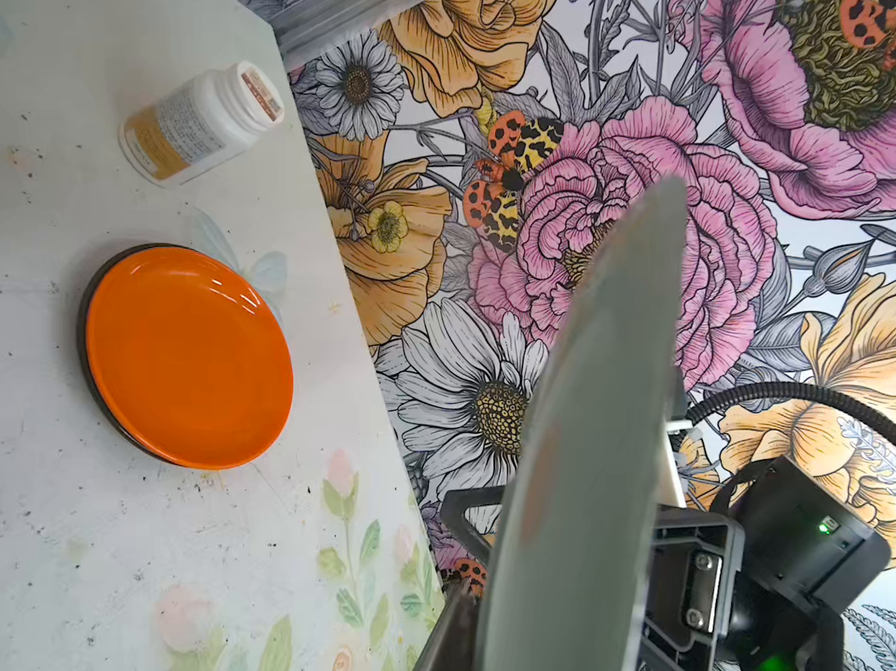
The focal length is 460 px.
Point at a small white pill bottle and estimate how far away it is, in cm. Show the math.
Pixel: (206, 121)
Edges: (133, 166), (271, 83)
Size in the image = √((271 - 133)² + (166 - 83)²) = 161 px
Physical size ≈ 11.4 cm
Depth = focal length · physical size / size in the image = 460 · 11.4 / 161 = 32.6 cm
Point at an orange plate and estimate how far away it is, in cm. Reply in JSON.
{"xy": [184, 349], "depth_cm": 32.7}
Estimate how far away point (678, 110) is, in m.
0.514
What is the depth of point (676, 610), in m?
0.191
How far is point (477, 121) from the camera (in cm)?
56.5
